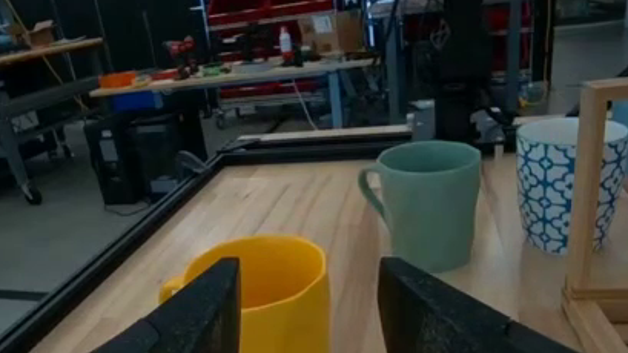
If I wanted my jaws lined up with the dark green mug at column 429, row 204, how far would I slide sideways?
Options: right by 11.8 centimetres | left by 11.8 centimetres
right by 11.8 centimetres
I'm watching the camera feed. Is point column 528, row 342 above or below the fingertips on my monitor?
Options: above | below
below
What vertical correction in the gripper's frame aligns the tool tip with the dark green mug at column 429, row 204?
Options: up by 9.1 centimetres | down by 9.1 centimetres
down by 9.1 centimetres
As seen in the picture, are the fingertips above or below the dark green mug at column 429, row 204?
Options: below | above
below
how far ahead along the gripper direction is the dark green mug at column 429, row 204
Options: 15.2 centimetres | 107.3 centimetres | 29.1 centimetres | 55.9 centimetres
29.1 centimetres
